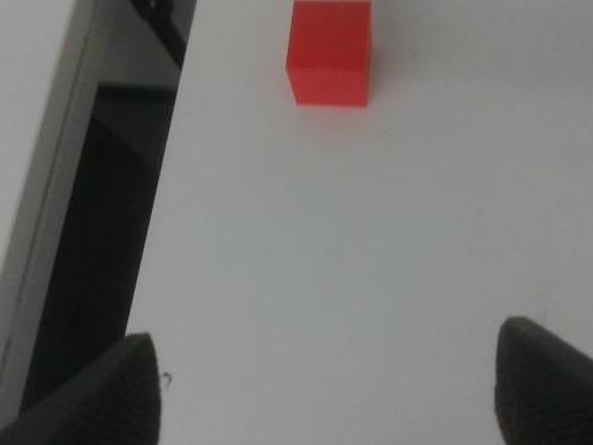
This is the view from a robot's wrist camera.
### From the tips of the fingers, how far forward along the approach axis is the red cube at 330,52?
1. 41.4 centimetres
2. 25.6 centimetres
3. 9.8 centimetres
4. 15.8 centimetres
2

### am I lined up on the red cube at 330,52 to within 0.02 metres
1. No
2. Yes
1

